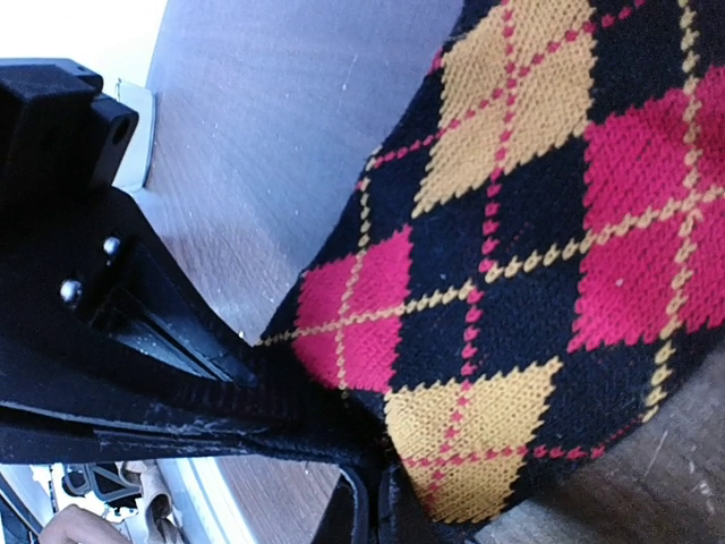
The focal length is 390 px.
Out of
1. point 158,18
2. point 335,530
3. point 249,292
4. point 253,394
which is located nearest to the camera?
point 335,530

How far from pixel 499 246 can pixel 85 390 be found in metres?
0.08

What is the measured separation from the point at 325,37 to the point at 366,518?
0.14 metres

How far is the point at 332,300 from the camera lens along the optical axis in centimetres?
9.0

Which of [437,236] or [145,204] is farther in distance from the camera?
[145,204]

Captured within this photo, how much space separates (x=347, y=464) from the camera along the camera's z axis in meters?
0.08

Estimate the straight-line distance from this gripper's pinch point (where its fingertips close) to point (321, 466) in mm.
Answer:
39

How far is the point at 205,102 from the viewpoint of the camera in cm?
21.0

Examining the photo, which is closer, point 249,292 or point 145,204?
point 249,292

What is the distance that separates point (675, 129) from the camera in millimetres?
39

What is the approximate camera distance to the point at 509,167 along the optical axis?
60 millimetres

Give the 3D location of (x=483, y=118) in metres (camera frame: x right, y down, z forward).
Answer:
(0.021, -0.027, 0.064)

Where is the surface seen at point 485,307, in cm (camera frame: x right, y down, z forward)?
(2.0, 0.7, 6.4)

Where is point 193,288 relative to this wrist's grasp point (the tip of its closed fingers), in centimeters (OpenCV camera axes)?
(-4.8, -5.0, 0.3)

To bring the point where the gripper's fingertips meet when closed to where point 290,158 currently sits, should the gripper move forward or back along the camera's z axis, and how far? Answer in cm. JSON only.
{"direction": "forward", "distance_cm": 3.7}

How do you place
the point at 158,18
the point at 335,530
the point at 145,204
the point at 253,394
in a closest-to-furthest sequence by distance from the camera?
the point at 335,530 → the point at 253,394 → the point at 145,204 → the point at 158,18

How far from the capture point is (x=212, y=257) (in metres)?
0.20

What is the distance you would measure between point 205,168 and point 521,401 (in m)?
0.21

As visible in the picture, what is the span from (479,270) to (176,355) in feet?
0.28

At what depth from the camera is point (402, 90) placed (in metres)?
0.09

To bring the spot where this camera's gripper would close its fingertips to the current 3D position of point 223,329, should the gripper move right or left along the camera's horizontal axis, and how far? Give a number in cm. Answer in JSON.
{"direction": "left", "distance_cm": 4.0}

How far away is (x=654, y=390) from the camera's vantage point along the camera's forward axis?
0.145ft

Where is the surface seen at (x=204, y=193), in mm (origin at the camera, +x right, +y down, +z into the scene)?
(-95, -44, 207)

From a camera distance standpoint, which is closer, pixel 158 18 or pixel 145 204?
pixel 145 204

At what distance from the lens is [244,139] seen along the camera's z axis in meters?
0.16

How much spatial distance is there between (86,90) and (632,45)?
10.8 centimetres

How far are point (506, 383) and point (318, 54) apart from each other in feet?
0.37
